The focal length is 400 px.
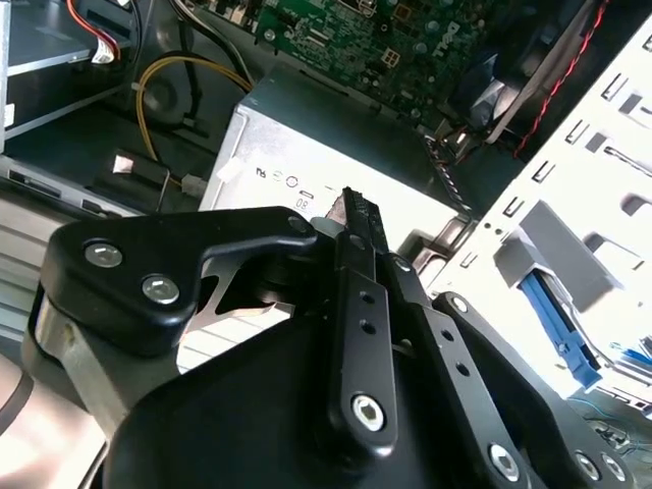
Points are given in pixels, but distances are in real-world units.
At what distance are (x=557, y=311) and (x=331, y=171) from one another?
0.249 meters

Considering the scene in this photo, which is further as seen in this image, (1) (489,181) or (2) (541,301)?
(2) (541,301)

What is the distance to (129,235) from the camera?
0.081 metres

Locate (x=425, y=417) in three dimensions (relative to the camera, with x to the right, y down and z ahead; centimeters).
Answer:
(1.9, 3.3, 7.5)

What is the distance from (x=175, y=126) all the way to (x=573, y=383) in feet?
1.841

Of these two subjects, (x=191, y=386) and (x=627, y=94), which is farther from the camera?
(x=627, y=94)

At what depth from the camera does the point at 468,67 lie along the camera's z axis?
0.861 ft

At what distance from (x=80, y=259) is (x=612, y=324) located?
32.3 centimetres

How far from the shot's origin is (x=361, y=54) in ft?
1.018

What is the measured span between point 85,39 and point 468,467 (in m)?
0.320

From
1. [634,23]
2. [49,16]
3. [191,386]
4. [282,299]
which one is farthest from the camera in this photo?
[49,16]

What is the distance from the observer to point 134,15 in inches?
11.04

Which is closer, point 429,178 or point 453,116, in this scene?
point 429,178

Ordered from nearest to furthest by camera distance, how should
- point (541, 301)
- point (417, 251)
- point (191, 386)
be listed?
point (191, 386) → point (417, 251) → point (541, 301)

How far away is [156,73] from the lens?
330 millimetres

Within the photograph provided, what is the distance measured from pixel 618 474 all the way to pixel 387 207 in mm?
162

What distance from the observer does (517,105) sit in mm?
190

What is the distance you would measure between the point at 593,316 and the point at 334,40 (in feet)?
0.895

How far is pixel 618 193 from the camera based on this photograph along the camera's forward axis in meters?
0.369

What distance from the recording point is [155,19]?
12.05 inches

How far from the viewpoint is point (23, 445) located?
14.24 inches

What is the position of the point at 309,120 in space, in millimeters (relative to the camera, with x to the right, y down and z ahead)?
(-9, -68, 227)

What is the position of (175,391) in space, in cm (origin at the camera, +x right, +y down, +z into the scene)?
(-2.3, 2.3, 6.1)
